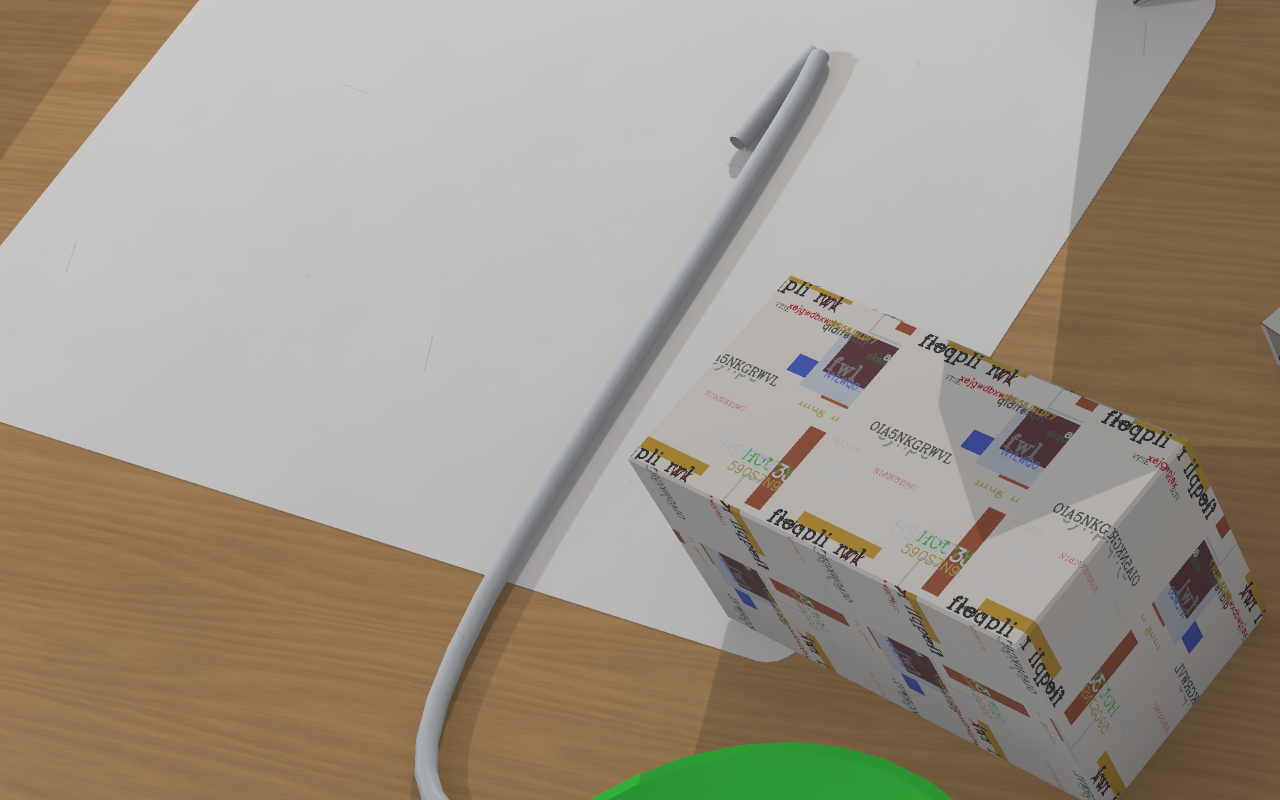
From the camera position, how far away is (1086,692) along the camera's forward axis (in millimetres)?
819

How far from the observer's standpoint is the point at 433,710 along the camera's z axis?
94.3cm

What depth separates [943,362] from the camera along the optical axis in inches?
33.90

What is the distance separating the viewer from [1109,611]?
2.674 ft

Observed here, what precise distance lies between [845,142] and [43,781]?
0.961 ft

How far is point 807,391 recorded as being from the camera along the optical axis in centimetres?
87.3

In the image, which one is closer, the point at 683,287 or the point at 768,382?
the point at 768,382

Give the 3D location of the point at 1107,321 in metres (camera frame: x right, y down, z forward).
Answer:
(0.124, -0.021, 0.944)

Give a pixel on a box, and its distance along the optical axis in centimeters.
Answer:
(955, 535), 82.4 centimeters

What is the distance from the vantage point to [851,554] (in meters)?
0.83

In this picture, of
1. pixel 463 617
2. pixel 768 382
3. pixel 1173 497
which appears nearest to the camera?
pixel 1173 497

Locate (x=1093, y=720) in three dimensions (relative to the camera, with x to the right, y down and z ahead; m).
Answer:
(0.105, 0.074, 0.825)

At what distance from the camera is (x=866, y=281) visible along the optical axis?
991mm

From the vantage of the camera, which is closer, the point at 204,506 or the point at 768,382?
the point at 768,382

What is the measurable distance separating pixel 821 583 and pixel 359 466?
8.38 inches

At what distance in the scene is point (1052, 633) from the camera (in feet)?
2.63

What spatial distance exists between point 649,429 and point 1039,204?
12.5cm

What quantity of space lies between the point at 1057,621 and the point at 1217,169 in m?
0.21
